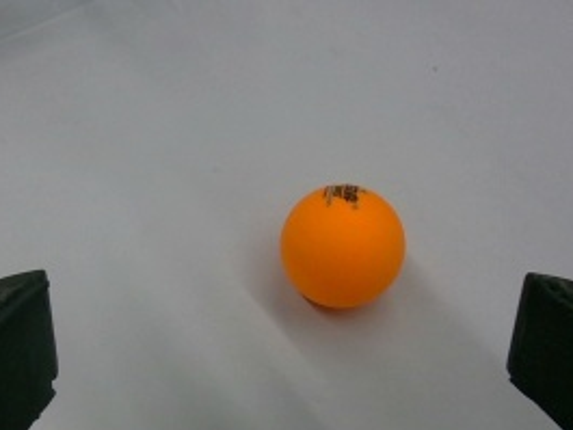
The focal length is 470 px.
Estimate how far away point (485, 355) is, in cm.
15.6
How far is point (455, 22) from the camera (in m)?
0.247
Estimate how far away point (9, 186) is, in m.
0.183
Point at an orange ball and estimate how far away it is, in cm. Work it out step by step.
Location: (342, 236)
Edges: (298, 289), (385, 202)
Span in pixels = sqrt((385 - 298)^2 + (289 - 202)^2) = 123 px
Physical span: about 3.8 cm
Depth = focal length * physical span / span in pixels = 470 * 3.8 / 123 = 14.5 cm
